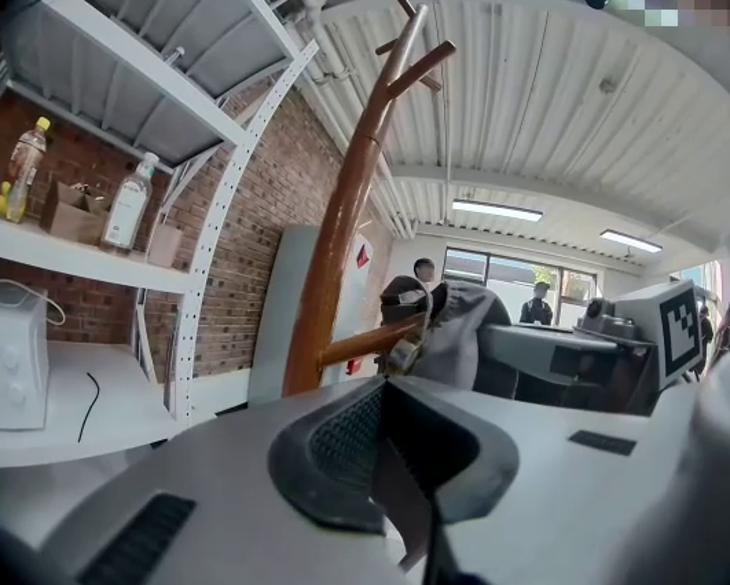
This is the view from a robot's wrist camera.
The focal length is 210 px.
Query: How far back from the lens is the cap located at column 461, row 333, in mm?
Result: ~132 mm
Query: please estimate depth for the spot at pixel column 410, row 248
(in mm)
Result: ~4177 mm
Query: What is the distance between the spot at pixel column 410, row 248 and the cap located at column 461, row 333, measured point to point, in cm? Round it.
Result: ~425 cm
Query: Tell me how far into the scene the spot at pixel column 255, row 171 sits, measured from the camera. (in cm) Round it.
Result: ~116 cm
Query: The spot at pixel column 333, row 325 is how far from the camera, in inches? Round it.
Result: ~7 in
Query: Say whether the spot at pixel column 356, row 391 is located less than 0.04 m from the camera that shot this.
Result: no
